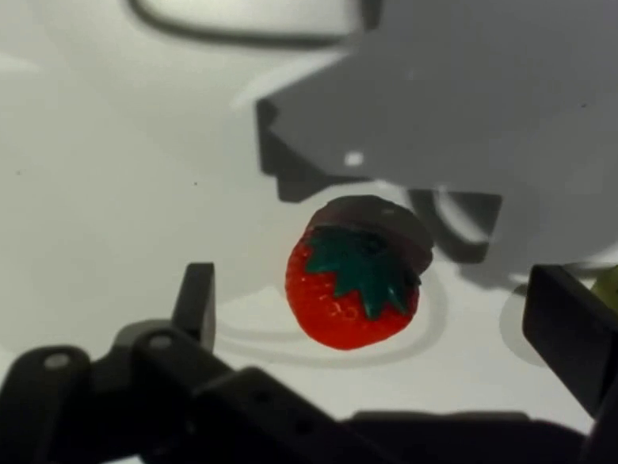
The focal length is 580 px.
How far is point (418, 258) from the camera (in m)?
0.216
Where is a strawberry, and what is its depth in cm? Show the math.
Position in the image: (350, 274)
Edge pixels: (285, 281), (417, 295)
Span in the image = sqrt((417 - 285)^2 + (295 - 281)^2) = 133 px
Physical span: about 4.4 cm
Depth = focal length * physical span / span in the image = 580 * 4.4 / 133 = 19.2 cm
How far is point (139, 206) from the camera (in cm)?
22.5
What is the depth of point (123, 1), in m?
0.186
